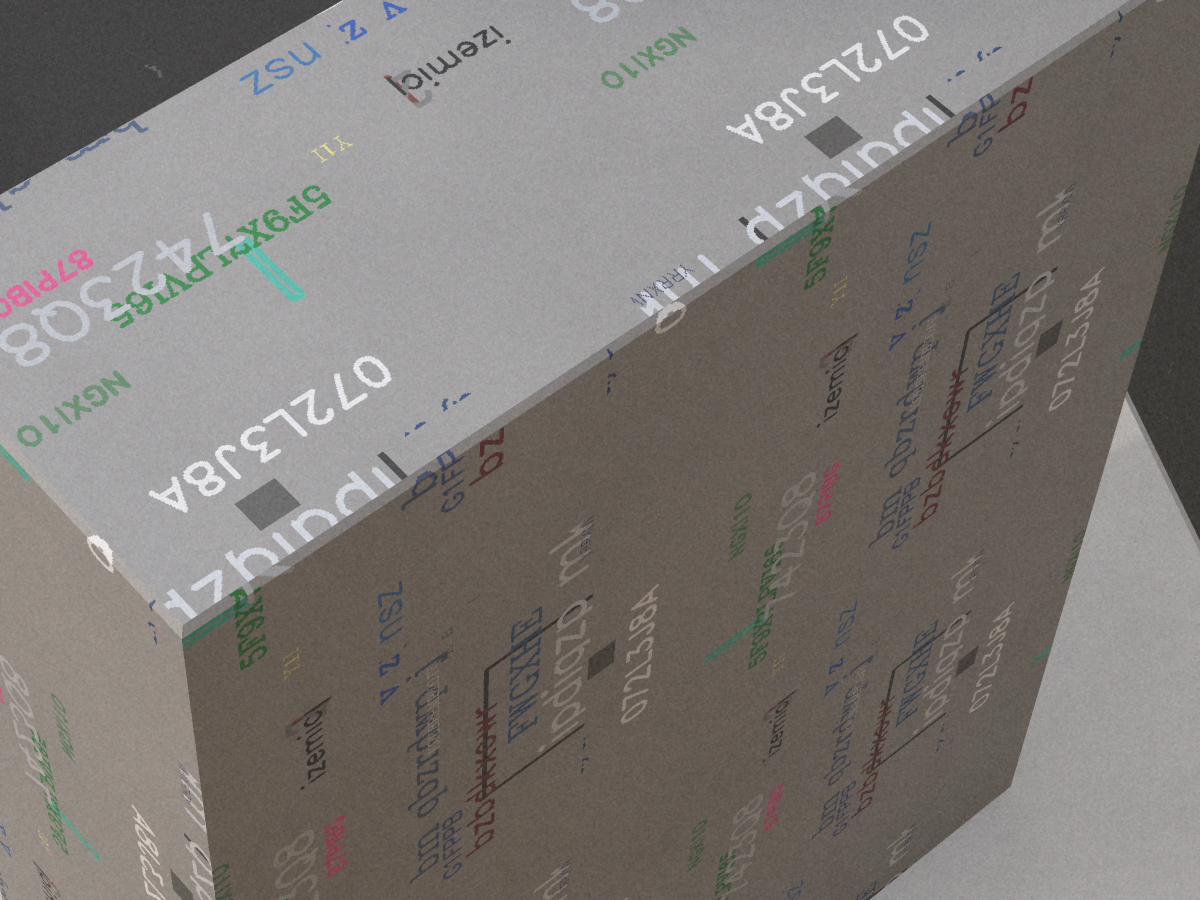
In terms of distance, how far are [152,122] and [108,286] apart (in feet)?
0.077

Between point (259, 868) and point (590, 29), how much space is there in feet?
0.330

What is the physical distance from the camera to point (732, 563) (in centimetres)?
36.9

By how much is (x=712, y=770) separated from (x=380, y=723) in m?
0.091

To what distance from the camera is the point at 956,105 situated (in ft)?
1.094

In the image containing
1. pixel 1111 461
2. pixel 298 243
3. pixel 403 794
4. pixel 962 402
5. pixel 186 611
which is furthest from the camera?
pixel 1111 461

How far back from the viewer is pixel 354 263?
12.46 inches

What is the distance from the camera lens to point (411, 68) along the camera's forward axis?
334 millimetres

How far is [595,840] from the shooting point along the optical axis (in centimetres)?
39.7

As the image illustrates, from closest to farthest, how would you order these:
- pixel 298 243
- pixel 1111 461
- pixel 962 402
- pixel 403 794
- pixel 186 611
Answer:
pixel 186 611 < pixel 298 243 < pixel 403 794 < pixel 962 402 < pixel 1111 461

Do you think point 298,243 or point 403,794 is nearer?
point 298,243

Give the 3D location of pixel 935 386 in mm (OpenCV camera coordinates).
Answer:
(42, -8, 377)

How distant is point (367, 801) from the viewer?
34.1 cm

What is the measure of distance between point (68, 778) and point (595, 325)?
90mm

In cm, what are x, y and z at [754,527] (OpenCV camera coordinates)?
(1.9, 0.9, 36.6)

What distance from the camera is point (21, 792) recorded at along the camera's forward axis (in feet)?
1.235

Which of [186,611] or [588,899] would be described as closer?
[186,611]

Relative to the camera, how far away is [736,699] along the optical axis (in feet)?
1.311

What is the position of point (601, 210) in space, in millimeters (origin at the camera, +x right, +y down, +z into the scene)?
(0, -26, 322)

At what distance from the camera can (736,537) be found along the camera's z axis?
365 millimetres

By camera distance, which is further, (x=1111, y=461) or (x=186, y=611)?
(x=1111, y=461)

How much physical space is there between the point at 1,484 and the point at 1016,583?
0.612 feet

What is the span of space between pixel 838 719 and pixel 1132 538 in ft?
0.439
